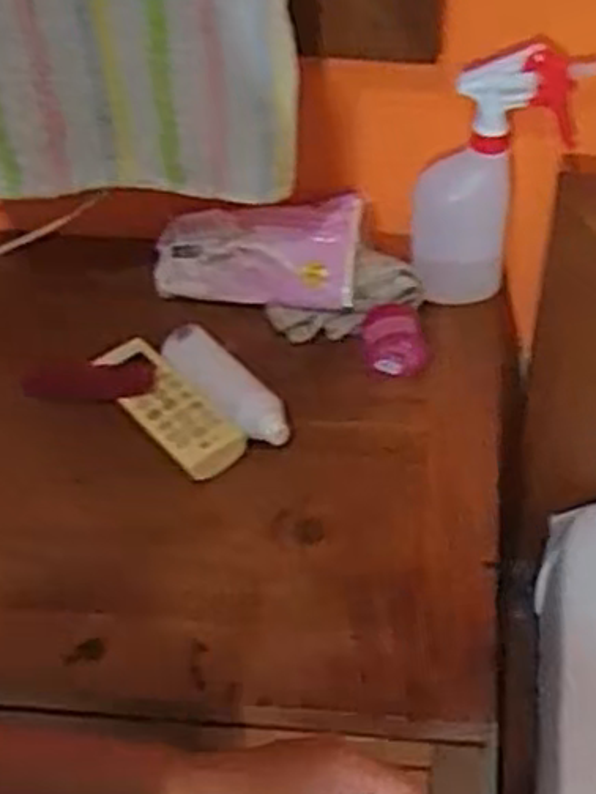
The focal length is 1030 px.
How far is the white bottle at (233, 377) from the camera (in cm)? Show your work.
Edges: (170, 333), (289, 440)
Actual size parallel to the image plane ≈ 12.7 cm
Apparent size = sqrt((289 - 170)^2 + (440 - 333)^2) = 160 px
Distance from the camera = focal length * actual size / apparent size = 1030 * 12.7 / 160 = 81.8 cm
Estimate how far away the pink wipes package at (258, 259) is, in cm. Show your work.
Edges: (157, 240), (356, 256)
Actual size parallel to the image plane ≈ 17.2 cm
Apparent size = sqrt((356 - 157)^2 + (256 - 240)^2) = 200 px
Distance from the camera = focal length * actual size / apparent size = 1030 * 17.2 / 200 = 88.6 cm
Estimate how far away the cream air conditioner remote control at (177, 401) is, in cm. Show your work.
Edges: (111, 349), (230, 468)
Actual size parallel to the image plane ≈ 13.2 cm
Apparent size = sqrt((230 - 111)^2 + (468 - 349)^2) = 168 px
Distance from the camera = focal length * actual size / apparent size = 1030 * 13.2 / 168 = 80.9 cm
